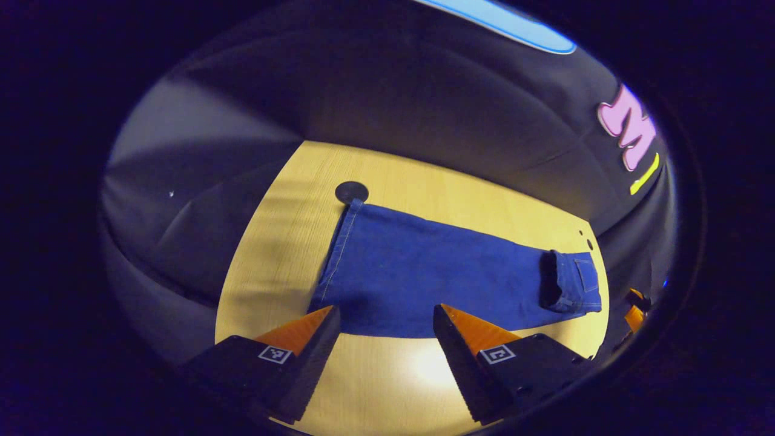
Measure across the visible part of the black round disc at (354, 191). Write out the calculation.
Real span ≈ 5.3 cm
Endpoints: (335, 195), (368, 189)
Apparent span = √((368 - 335)² + (195 - 189)²) = 34 px
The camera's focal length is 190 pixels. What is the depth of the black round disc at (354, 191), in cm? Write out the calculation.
Distance = focal length × real span / apparent span = 190 × 5.3 / 34 = 29.6 cm
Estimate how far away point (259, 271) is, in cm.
20.8
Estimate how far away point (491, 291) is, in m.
0.25
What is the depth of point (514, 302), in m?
0.25
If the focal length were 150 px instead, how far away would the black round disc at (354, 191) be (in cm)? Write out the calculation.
Distance = focal length × real span / apparent span = 150 × 5.3 / 34 = 23.4 cm
